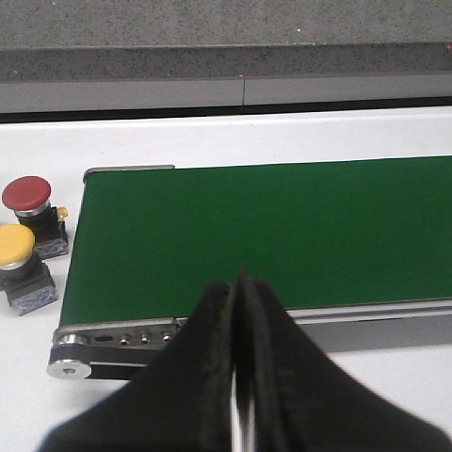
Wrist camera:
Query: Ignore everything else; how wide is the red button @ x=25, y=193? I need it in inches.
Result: 1.4 inches.
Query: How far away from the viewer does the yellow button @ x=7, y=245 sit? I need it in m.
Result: 0.343 metres.
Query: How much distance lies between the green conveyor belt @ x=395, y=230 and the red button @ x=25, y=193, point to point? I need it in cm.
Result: 30.0 centimetres.
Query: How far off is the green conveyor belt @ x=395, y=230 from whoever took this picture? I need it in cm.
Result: 36.9 centimetres.
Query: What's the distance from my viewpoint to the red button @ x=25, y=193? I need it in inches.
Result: 15.0 inches.
